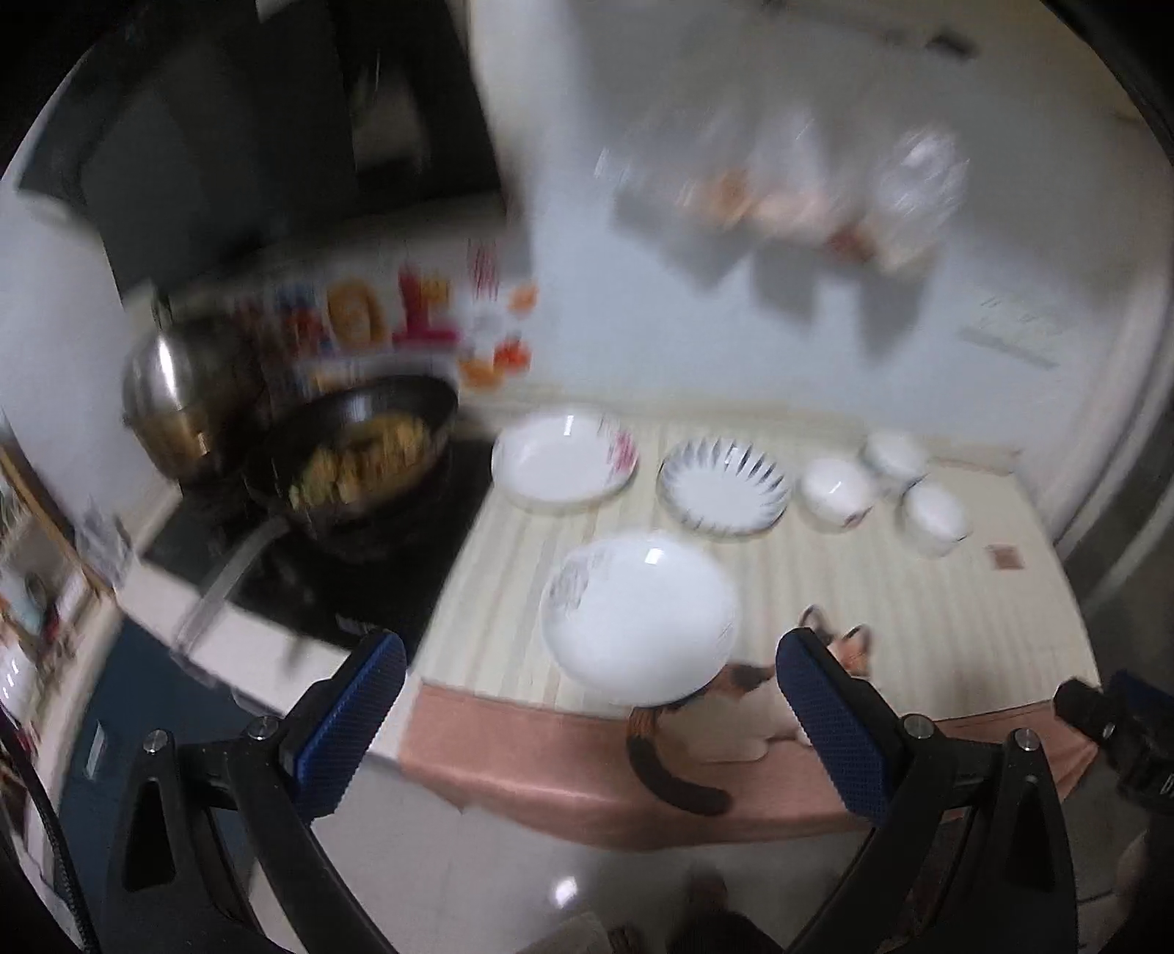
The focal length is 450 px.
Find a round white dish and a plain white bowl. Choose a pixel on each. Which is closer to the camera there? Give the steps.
Round white dish: pixel (637, 614), depth ≈ 50.1 cm
Plain white bowl: pixel (837, 492), depth ≈ 57.5 cm
Comparison: 50.1 < 57.5
Answer: round white dish
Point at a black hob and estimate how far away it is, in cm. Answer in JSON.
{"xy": [381, 571], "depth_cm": 54.6}
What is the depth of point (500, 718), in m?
0.409
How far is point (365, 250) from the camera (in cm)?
58.5
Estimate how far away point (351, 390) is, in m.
0.639
